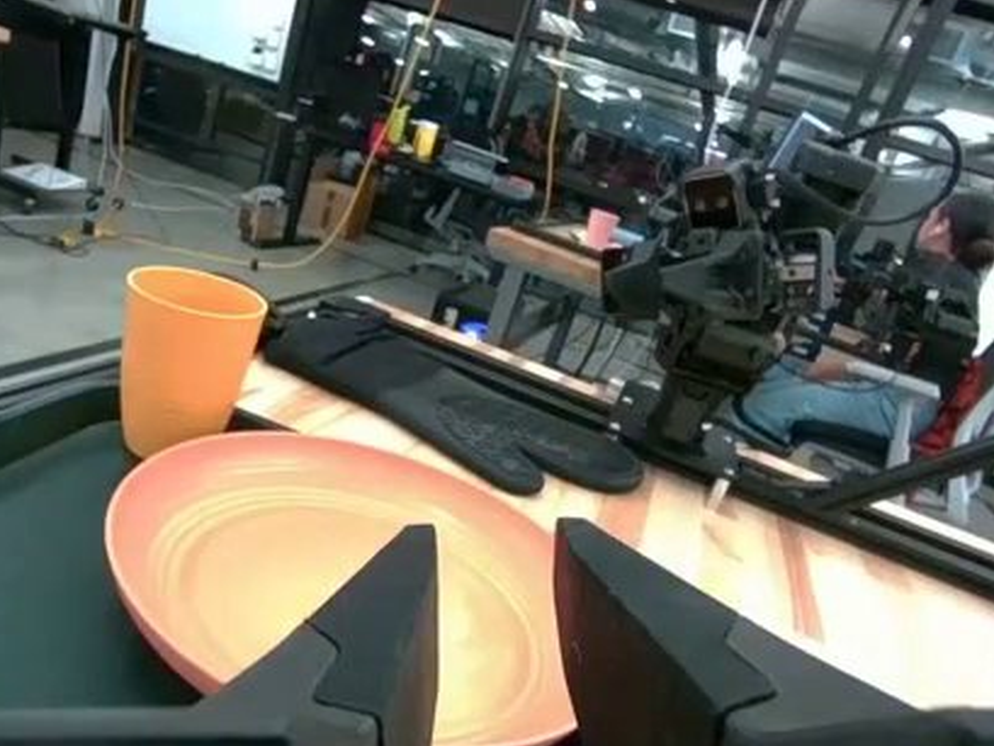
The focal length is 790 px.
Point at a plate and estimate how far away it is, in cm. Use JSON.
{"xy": [253, 516], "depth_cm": 42.7}
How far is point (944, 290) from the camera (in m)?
1.815
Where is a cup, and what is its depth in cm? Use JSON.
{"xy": [195, 314], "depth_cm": 43.4}
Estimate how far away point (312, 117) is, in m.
4.093
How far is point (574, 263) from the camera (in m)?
1.879
